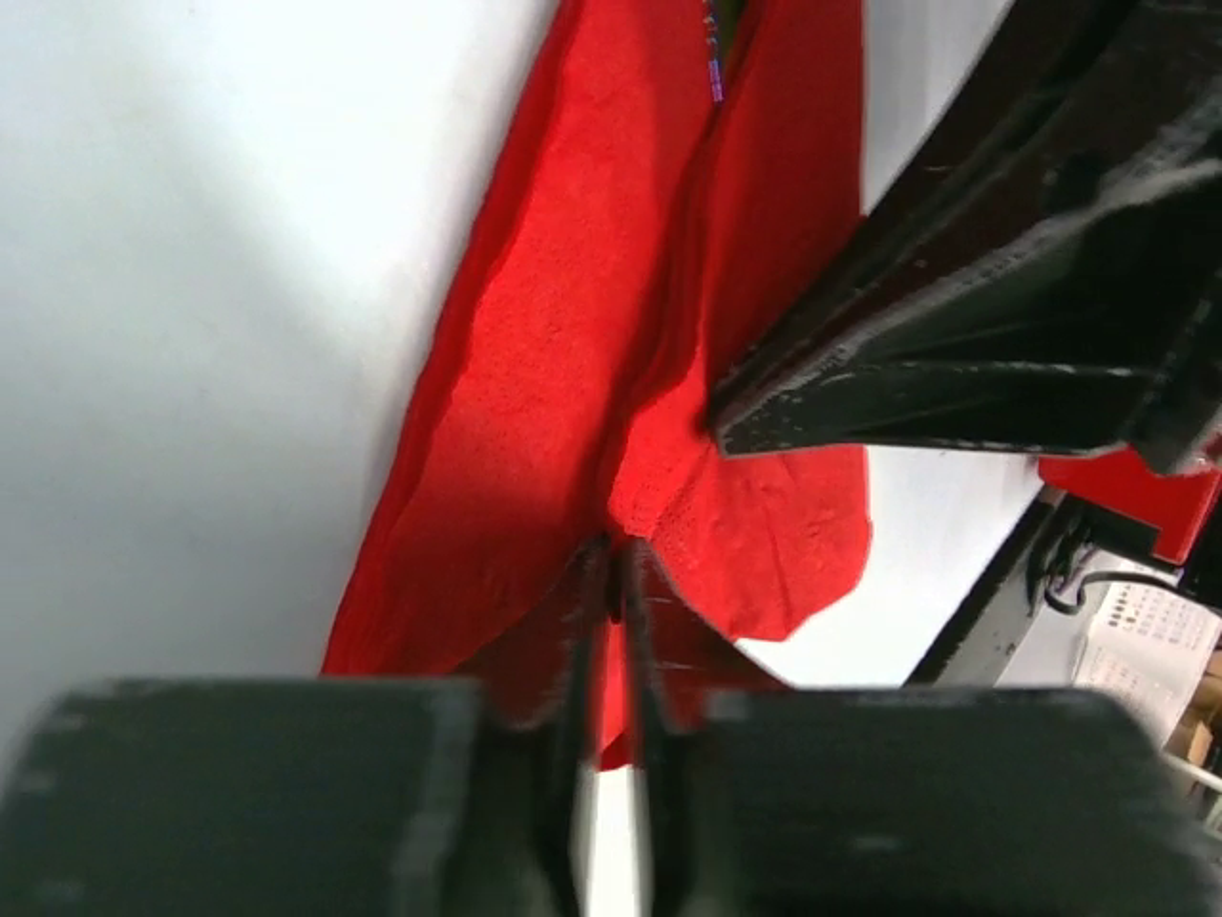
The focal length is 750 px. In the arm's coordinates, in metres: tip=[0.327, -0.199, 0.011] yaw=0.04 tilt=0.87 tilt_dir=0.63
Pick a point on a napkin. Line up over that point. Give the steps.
Napkin: at (573, 344)
Where the gripper would land: (608, 552)
Error right in the image ≈ -0.008 m
Error up in the image ≈ 0.044 m
Image right, in the arm's axes = (cos(yaw), sin(yaw)) = (cos(0.04), sin(0.04)) = (0.999, 0.040)
Image up, in the arm's axes = (-sin(yaw), cos(yaw)) = (-0.040, 0.999)
Move = error right · image right + error up · image up = -0.008 · (0.999, 0.040) + 0.044 · (-0.040, 0.999) = (-0.010, 0.044) m
Goal = tip + move = (0.327, -0.199) + (-0.010, 0.044) = (0.317, -0.155) m
Distance to move = √((-0.010)² + 0.044²) = 0.045 m
Lined up before moving (within 0.02 m)? 0.045 ≥ 0.02, so no
